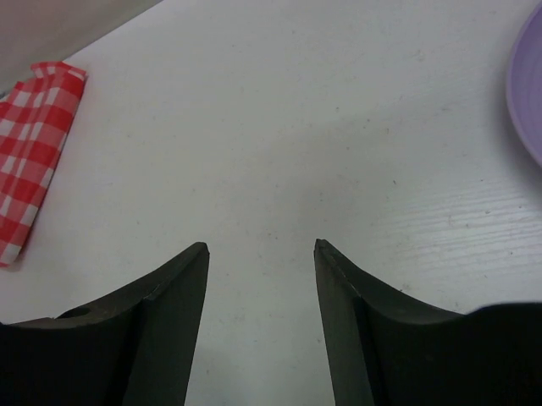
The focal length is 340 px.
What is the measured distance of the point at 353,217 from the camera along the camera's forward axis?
9.92 inches

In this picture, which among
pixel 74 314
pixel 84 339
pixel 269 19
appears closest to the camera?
pixel 84 339

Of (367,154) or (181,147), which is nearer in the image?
(367,154)

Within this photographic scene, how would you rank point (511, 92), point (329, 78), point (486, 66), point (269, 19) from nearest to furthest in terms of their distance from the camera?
point (511, 92), point (486, 66), point (329, 78), point (269, 19)

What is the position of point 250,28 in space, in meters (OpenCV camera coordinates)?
(-0.025, -0.197, 0.370)

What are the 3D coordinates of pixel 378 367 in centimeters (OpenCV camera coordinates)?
(2.0, 3.1, 6.3)

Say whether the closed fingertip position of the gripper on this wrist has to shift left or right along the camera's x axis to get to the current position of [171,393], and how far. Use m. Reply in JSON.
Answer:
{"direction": "left", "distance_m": 0.024}

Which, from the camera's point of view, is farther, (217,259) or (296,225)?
(217,259)

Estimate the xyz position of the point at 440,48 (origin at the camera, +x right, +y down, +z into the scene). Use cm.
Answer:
(13.1, -12.2, 25.8)

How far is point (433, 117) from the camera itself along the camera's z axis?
0.243 meters

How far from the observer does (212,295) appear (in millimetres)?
294

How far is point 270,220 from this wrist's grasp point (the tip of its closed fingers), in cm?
13.5

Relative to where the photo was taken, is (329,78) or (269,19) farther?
(269,19)

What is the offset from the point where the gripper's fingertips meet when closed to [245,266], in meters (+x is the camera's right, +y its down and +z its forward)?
(-0.018, 0.032, 0.136)

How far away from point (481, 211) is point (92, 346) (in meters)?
0.233

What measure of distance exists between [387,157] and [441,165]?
0.124 feet

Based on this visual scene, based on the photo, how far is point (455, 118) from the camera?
23.7cm

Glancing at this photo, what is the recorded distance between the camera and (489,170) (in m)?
0.221

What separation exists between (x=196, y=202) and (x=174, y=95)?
152mm

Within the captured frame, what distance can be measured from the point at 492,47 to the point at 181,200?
0.292 meters

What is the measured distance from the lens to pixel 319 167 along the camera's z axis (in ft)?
0.908

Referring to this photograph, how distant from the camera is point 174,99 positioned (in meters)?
0.394

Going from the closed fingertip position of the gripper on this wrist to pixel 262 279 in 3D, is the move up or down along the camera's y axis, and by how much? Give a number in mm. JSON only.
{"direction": "down", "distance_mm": 42}

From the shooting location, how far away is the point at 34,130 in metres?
0.485

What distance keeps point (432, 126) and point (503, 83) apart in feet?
0.180

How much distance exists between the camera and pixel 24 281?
443 millimetres

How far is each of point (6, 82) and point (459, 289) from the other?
0.868 m
